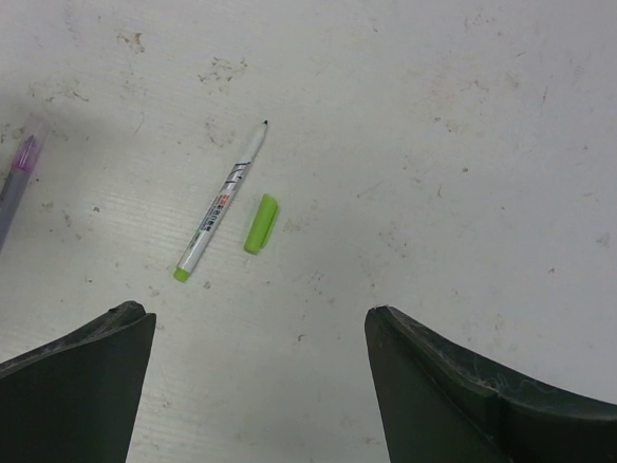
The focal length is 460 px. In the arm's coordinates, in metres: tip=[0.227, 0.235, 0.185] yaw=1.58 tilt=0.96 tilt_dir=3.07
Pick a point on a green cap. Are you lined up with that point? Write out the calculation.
Green cap: at (267, 211)
Going straight down, the gripper lands at: (231, 299)
Offset right in the picture ≈ 0.025 m
Offset up in the picture ≈ 0.063 m
Picture right, in the arm's axes = (cos(yaw), sin(yaw)) = (cos(1.58), sin(1.58)) = (-0.009, 1.000)
Picture up, in the arm's axes = (-sin(yaw), cos(yaw)) = (-1.000, -0.009)
Move = offset right × picture right + offset up × picture up = 0.025 × (-0.009, 1.000) + 0.063 × (-1.000, -0.009) = (-0.063, 0.024) m
New position = tip + move = (0.227, 0.235) + (-0.063, 0.024) = (0.164, 0.259) m
Length of the move = √((-0.063)² + 0.024²) = 0.067 m
Lined up (within 0.02 m)? 0.067 ≥ 0.02, so no
